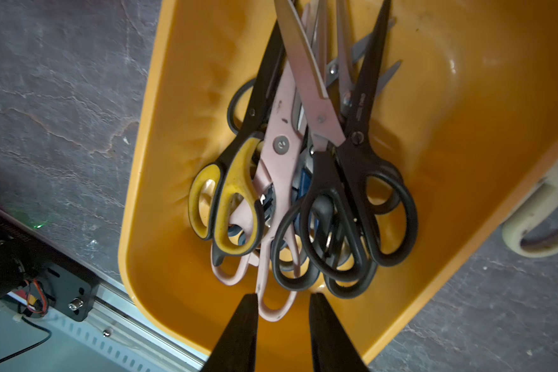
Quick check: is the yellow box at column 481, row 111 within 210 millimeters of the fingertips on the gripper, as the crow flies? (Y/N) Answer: Y.
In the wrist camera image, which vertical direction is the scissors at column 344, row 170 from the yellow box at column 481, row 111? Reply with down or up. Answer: Down.
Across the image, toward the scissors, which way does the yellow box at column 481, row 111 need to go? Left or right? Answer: Left.
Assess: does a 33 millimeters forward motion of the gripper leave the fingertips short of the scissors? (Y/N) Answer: Y.
